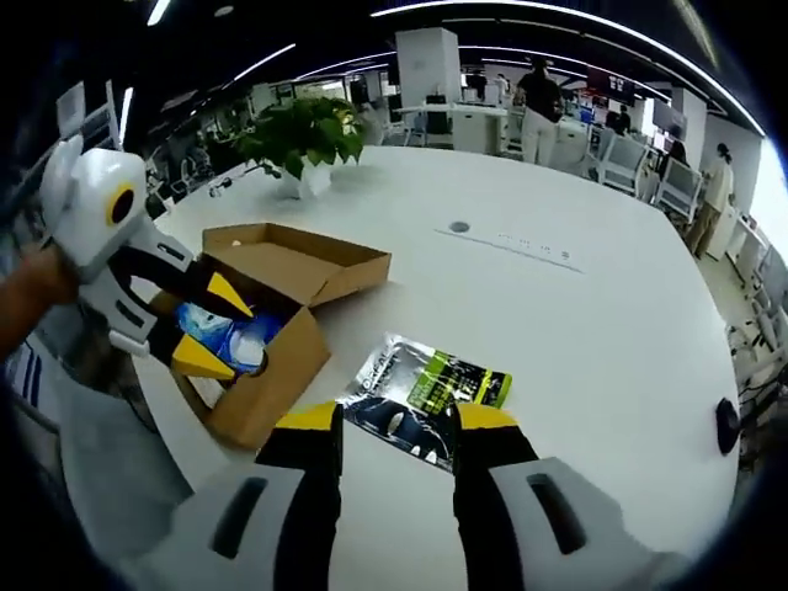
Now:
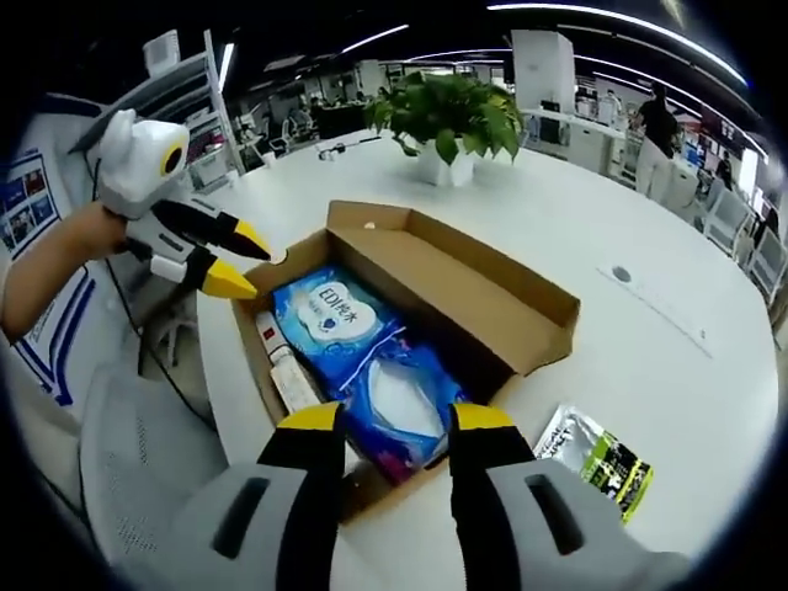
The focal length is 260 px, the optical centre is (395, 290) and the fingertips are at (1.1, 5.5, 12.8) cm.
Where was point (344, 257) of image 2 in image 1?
[217, 270]
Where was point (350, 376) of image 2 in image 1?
[221, 345]
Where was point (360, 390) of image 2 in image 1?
[224, 351]
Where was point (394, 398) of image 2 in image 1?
[247, 349]
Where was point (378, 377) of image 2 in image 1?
[237, 340]
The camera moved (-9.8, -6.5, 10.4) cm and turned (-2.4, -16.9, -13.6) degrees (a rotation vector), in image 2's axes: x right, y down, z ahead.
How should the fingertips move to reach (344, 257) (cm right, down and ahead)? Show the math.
Same point in image 1: (217, 270)
Lens distortion: too large to triangulate
Estimated depth: about 32.5 cm
Right of the camera = (x - centre x) * depth / focal length = (344 - 395) * 32.5 / 260 = -6.4 cm
Down from the camera = (y - centre y) * depth / focal length = (257 - 290) * 32.5 / 260 = -4.1 cm
From the fingertips = (right, down, depth) - fingertips = (-6.4, -4.1, 32.5) - (1.1, 5.5, 12.8) = (-7.5, -9.6, 19.7) cm
If I closed now, would that point be between the fingertips? no
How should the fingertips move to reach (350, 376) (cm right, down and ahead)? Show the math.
Same point in image 1: (221, 345)
Lens distortion: large, but it has little effect on this depth
Corrected for the turn = (221, 345) rotated by (2.4, 16.9, 13.6) degrees = (311, 299)
Parallax in y = 299 - 376 = -77 px
Pixels from centre = 299 - 290 = 9 px
Depth = (focal length * move down - pixels from centre * move ahead) / parallax = (260 * (-6.5) - 9 * 10.4) / (-77) = (-1690 - 93.6) / (-77) = -1783.6 / (-77) = 23.2 cm
Right of the camera: about -4.2 cm
Down from the camera: about 8.0 cm
From the fingertips = (right, down, depth) - fingertips = (-4.2, 8.0, 23.2) - (1.1, 5.5, 12.8) = (-5.3, 2.5, 10.4) cm
If I closed now, would that point be between the fingertips? no
